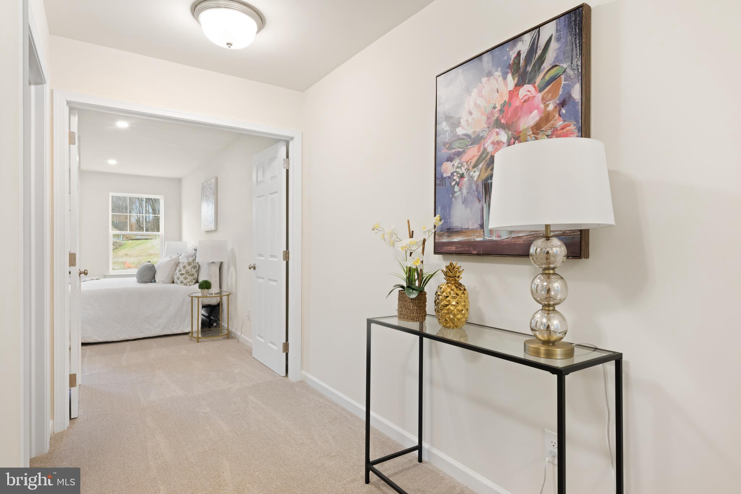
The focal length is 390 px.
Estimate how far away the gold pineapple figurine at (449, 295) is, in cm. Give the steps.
Edges: (451, 262), (451, 328)
Actual span ≈ 28.8 cm
Apparent span = 328 - 262 = 66 px
Depth = focal length * actual span / apparent span = 390 * 28.8 / 66 = 170.2 cm
